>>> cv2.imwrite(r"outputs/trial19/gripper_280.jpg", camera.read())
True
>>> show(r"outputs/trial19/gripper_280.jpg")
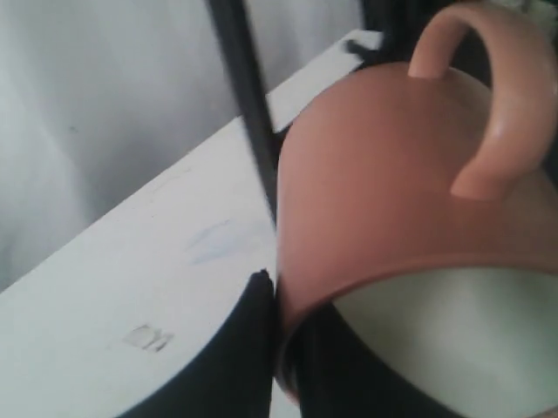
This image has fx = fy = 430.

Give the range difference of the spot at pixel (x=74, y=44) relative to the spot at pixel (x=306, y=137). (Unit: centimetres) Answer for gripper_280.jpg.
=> 42.5 centimeters
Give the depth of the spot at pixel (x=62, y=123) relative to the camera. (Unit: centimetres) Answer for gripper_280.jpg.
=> 57.3 centimeters
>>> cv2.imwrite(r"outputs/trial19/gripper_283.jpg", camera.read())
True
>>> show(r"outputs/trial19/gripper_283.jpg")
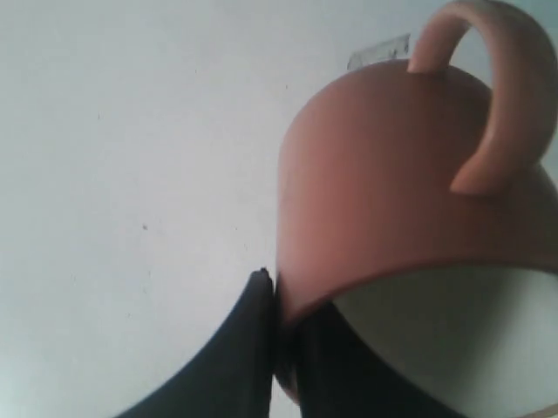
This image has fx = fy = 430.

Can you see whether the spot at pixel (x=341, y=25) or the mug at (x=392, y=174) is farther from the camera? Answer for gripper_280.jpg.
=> the spot at pixel (x=341, y=25)
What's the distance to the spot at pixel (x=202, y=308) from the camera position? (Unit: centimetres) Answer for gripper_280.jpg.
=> 45.3 centimeters
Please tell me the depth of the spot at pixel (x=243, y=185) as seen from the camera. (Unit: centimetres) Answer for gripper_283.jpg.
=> 33.2 centimeters
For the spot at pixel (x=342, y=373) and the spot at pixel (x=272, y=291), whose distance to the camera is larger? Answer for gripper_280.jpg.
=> the spot at pixel (x=272, y=291)
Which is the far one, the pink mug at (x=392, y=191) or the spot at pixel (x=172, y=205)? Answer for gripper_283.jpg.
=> the spot at pixel (x=172, y=205)
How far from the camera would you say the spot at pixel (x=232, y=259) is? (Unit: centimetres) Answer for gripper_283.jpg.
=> 32.6 centimeters
